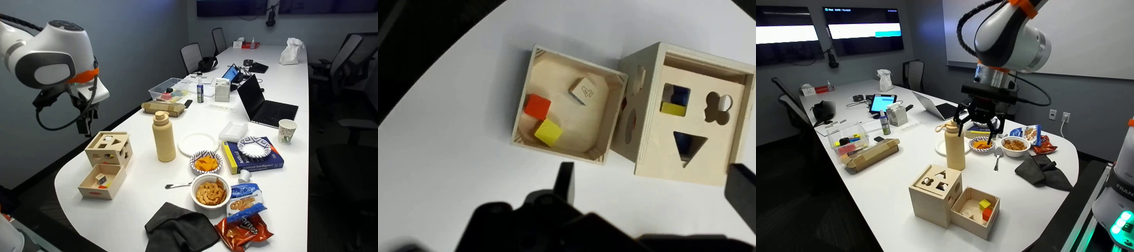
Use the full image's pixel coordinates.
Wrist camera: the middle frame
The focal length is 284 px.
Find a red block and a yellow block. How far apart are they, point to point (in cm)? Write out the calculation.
Red block: pixel (538, 106), depth: about 40.0 cm
Yellow block: pixel (548, 132), depth: about 41.0 cm
Difference in the image plane: about 3.9 cm
Depth difference = 41.0 - 40.0 = 1.0 cm
Total distance = sqrt(difference in the image plane^2 + depth difference^2) = sqrt(3.9^2 + 1.0^2) = 4.0 cm
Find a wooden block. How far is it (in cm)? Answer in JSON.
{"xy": [583, 91], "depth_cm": 41.2}
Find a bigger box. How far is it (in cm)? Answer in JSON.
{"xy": [696, 124], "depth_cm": 35.3}
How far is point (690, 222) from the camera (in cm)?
53.2
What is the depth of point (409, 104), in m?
0.388
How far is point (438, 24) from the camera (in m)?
1.001
